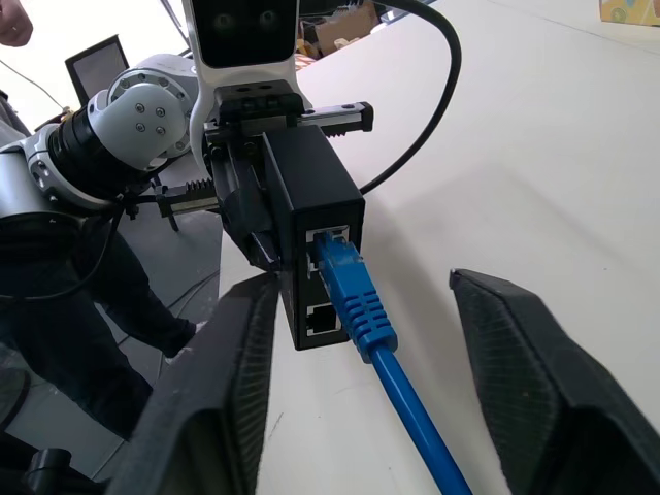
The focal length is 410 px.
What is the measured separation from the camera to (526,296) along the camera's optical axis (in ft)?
0.257

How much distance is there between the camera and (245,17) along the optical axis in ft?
0.527

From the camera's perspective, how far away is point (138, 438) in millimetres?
56

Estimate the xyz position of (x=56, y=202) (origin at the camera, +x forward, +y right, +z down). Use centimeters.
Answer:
(26.8, -17.9, -2.9)

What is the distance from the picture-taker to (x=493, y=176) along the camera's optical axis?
0.285 m

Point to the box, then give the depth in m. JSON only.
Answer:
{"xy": [309, 211], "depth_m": 0.112}

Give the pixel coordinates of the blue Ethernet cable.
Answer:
[357,296]

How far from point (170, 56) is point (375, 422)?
0.800 ft

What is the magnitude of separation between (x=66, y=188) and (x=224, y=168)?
0.531ft

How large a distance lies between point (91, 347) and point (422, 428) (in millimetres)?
882

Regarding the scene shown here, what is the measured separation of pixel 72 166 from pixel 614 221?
32.7 cm

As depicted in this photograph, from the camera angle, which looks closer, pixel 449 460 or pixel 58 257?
pixel 449 460

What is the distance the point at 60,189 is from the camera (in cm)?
26.2

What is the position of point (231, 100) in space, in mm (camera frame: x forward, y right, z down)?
(171, -40, -62)

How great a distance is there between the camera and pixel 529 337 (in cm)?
6.8

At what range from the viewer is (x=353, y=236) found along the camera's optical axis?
12.0 cm

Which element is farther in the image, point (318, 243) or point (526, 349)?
point (318, 243)

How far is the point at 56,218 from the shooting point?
0.884 feet

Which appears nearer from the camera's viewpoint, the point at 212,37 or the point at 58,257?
the point at 212,37
